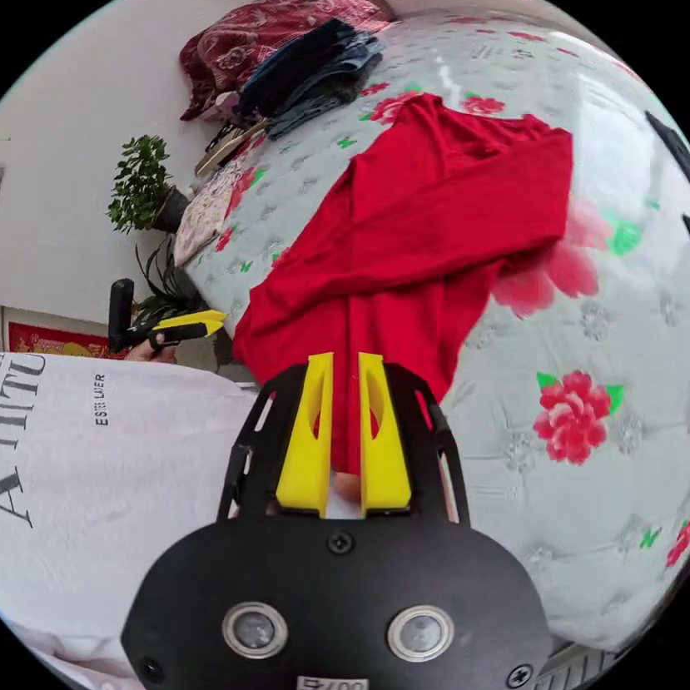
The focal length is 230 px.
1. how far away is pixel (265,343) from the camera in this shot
33.8 cm
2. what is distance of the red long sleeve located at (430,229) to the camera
22.2 cm
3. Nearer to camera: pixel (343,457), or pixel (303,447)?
pixel (303,447)
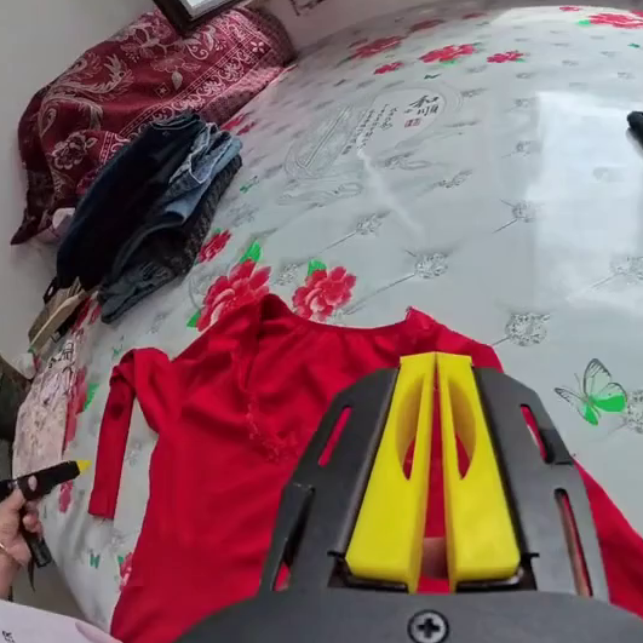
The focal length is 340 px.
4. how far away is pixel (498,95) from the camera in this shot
44.7 cm
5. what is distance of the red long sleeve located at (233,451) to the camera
31.1 cm
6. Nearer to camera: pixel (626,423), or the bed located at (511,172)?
pixel (626,423)
